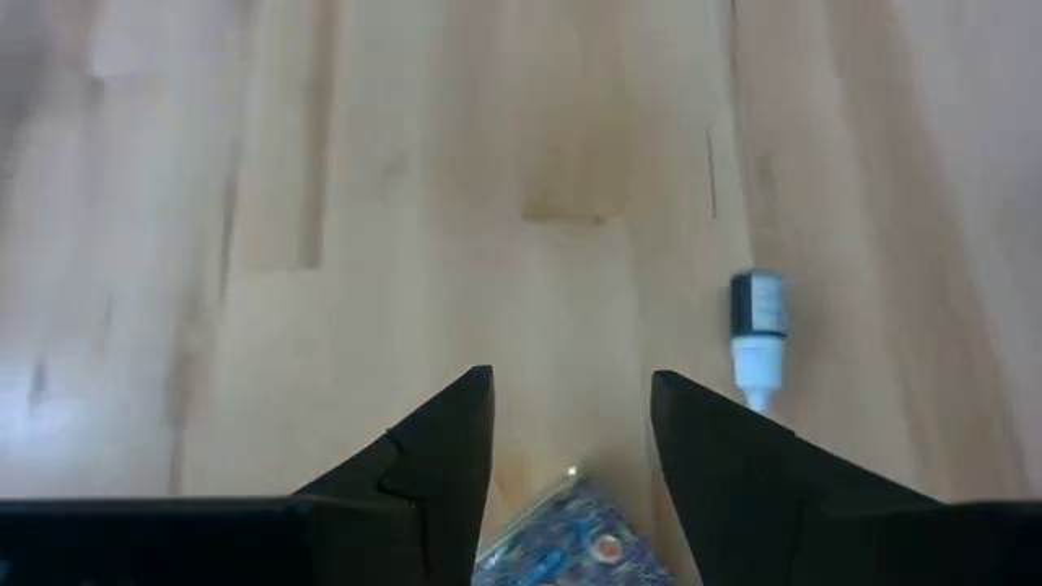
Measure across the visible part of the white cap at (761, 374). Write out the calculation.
Physical span ~ 1.6 cm
Edges: (735, 374), (782, 374)
Span in pixels = 782 - 735 = 47 px
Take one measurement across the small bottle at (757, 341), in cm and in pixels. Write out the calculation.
Physical span ~ 1.7 cm
Edges: (731, 341), (783, 341)
Span in pixels = 783 - 731 = 52 px
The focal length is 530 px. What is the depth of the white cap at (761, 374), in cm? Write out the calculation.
Depth = focal length * physical span / span in pixels = 530 * 1.6 / 47 = 18.0 cm
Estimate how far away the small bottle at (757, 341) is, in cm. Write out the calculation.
Depth = focal length * physical span / span in pixels = 530 * 1.7 / 52 = 17.3 cm
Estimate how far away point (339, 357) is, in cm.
21.7
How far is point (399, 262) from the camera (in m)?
0.224
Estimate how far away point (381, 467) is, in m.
0.065
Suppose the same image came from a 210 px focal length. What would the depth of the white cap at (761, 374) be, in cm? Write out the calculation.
Depth = focal length * physical span / span in pixels = 210 * 1.6 / 47 = 7.1 cm
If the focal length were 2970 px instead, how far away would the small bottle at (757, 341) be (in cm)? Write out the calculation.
Depth = focal length * physical span / span in pixels = 2970 * 1.7 / 52 = 97.1 cm
